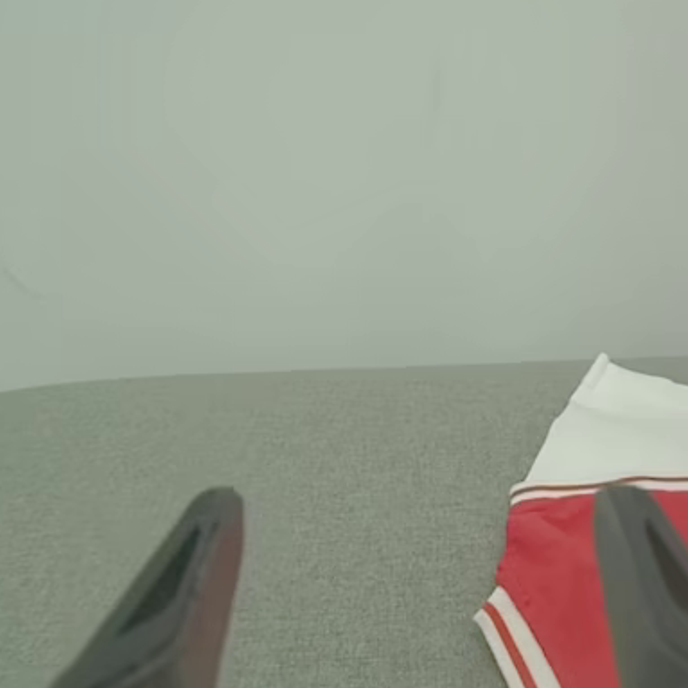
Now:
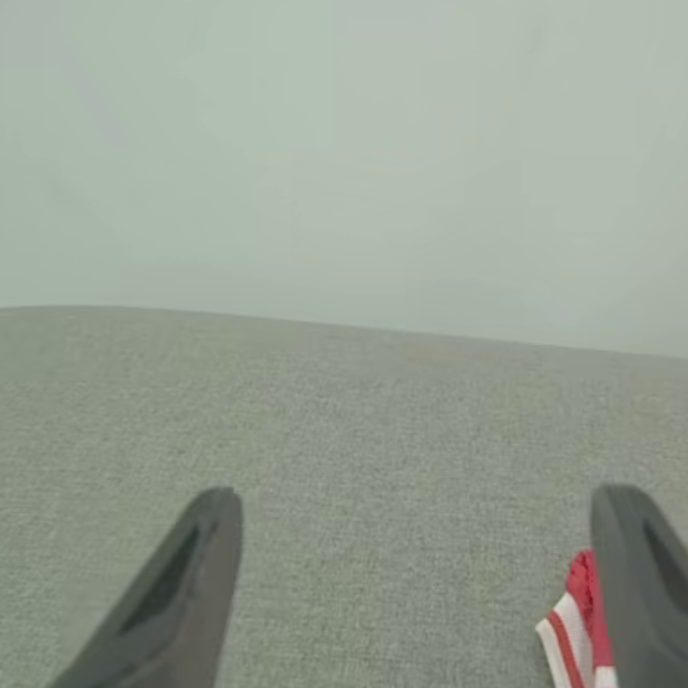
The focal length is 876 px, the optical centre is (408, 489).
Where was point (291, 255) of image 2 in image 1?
[238, 313]
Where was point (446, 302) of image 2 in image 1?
[389, 337]
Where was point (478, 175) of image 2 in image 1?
[401, 215]
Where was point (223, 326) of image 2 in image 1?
[179, 386]
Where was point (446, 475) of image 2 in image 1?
[395, 490]
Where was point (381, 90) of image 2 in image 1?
[300, 150]
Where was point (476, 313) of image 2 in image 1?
[419, 343]
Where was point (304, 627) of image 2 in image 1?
[278, 640]
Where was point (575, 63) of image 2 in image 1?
[475, 102]
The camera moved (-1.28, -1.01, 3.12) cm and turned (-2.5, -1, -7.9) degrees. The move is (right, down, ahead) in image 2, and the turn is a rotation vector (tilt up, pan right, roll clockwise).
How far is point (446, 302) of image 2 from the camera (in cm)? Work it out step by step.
Match in image 1: (389, 337)
Lens distortion: small
With the camera's turn undone = (389, 337) rotated by (2.5, 1, 7.9) degrees = (428, 297)
Disparity in x = 428 - 446 = -18 px
Pixels from centre = 428 - 408 = 20 px
Depth = (focal length * move right - pixels from centre * move ahead) / disparity = (876 * (-1.28) - 20 * 3.12) / (-18) = (-1121.28 - 62.4) / (-18) = -1183.68 / (-18) = 65.8 cm
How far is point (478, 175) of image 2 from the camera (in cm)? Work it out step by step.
Match in image 1: (401, 215)
Lens distortion: small
With the camera's turn undone = (401, 215) rotated by (2.5, 1, 7.9) degrees = (457, 175)
Disparity in x = 457 - 478 = -21 px
Pixels from centre = 457 - 408 = 49 px
Depth = (focal length * move right - pixels from centre * move ahead) / disparity = (876 * (-1.28) - 49 * 3.12) / (-21) = (-1121.28 - 152.88) / (-21) = -1274.16 / (-21) = 60.7 cm
